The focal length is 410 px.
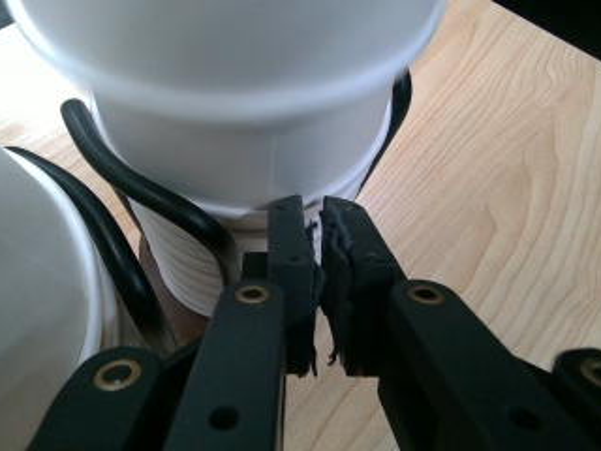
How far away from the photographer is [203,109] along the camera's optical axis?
0.079 meters

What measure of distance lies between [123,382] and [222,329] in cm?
1.6

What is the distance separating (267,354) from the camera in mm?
60

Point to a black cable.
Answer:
(147,188)

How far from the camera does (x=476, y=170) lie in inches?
11.17

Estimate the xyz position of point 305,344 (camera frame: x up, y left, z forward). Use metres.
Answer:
(-0.024, -0.001, 0.082)

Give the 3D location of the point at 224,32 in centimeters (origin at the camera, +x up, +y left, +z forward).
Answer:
(3.3, 1.3, 6.9)

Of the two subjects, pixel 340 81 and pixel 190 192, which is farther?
pixel 190 192

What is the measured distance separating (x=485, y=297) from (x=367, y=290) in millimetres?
185

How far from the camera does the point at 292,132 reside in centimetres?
8.9

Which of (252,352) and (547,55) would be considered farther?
(547,55)

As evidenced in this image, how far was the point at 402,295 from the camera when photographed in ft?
0.243

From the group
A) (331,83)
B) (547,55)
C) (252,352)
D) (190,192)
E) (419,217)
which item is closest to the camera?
(252,352)

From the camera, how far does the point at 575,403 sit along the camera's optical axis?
0.059m

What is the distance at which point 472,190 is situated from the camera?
0.902 feet

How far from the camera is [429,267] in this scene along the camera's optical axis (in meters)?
0.244

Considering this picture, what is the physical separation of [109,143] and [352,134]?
63 mm

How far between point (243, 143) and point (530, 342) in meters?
0.215
